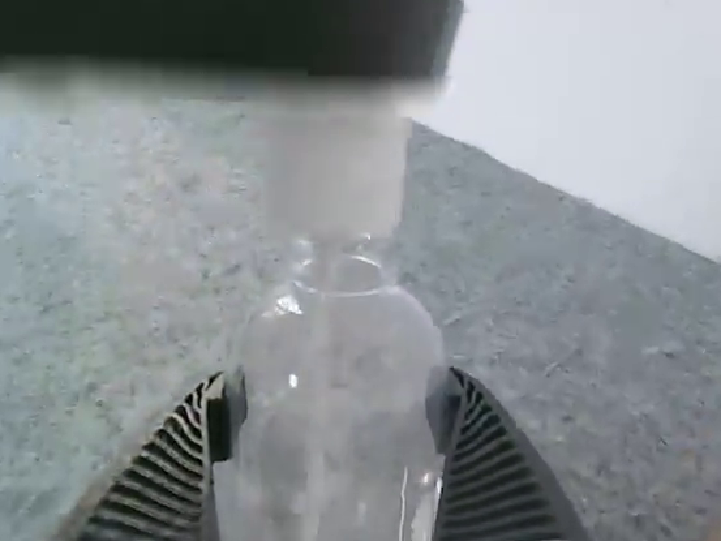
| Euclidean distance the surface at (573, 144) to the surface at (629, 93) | 2 in |
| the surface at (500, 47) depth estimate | 18 in |
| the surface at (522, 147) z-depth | 19 in |
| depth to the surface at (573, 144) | 18 in |
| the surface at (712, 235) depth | 16 in |
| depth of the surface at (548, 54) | 17 in |
